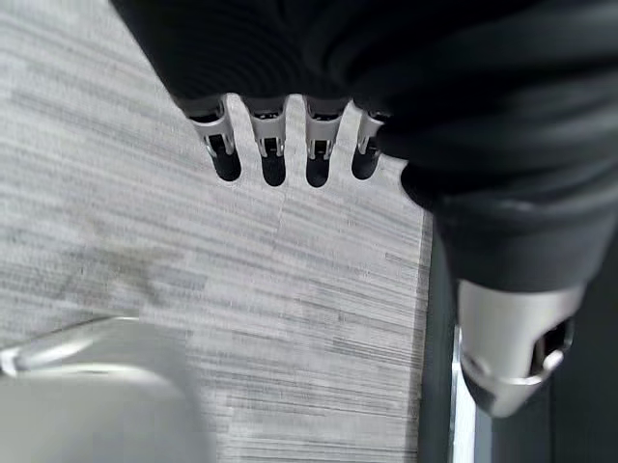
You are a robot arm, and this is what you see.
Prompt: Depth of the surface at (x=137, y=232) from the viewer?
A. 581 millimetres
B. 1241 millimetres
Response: A

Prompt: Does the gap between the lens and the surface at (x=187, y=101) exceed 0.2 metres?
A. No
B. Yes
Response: A

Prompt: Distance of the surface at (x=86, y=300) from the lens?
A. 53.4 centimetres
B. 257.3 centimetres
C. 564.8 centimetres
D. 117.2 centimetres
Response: A

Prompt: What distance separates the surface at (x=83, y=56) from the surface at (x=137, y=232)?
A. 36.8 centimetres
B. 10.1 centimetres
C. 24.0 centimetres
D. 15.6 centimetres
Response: A

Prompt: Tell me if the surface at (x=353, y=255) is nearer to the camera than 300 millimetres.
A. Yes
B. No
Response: B

